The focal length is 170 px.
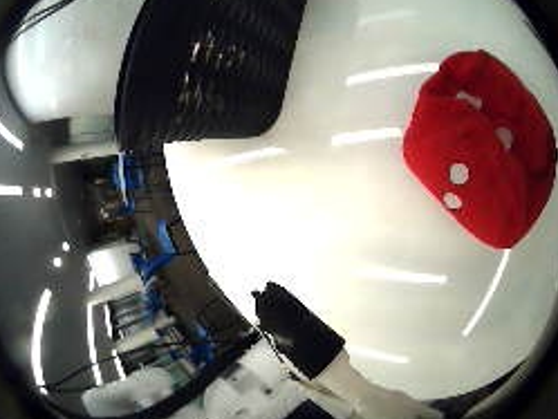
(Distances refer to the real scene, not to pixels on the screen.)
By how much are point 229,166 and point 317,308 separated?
21.4 centimetres

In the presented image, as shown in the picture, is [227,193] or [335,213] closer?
[335,213]

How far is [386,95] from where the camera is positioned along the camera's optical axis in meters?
0.10

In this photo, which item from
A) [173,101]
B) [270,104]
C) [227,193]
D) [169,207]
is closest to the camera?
[173,101]

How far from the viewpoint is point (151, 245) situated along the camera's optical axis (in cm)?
445.9

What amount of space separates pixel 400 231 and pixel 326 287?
0.10 m

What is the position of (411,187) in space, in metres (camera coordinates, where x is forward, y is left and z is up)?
(0.105, -0.099, 0.015)

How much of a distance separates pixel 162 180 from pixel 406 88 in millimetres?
3509

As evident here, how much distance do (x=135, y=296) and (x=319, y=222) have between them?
25.829 feet

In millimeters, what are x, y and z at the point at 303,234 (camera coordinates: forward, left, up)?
(173, -26, -26)

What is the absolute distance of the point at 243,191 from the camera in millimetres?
216

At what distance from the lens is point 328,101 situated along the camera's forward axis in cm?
12.7

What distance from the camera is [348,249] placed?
0.15m

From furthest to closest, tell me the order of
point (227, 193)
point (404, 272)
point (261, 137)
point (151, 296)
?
point (151, 296) → point (227, 193) → point (261, 137) → point (404, 272)

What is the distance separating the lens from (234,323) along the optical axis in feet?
7.08

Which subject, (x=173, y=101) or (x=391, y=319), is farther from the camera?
(x=391, y=319)

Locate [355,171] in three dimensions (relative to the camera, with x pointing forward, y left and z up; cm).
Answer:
(12.9, -6.3, 3.1)

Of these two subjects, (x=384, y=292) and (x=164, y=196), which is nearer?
(x=384, y=292)

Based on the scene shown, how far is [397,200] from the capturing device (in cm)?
11.3

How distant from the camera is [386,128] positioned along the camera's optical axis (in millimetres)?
106

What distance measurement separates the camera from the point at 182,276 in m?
3.05

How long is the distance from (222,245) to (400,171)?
0.870 ft

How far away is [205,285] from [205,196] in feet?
8.81
